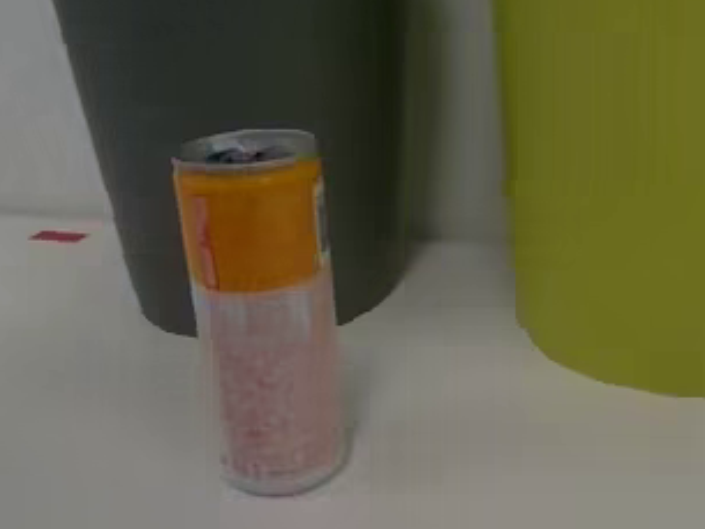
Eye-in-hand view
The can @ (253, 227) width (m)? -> 0.051
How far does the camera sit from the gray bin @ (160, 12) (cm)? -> 39.6
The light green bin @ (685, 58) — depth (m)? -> 0.324
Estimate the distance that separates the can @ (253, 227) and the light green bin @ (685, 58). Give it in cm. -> 16.7
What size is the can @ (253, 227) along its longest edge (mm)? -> 138
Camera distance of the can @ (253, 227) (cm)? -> 30.5
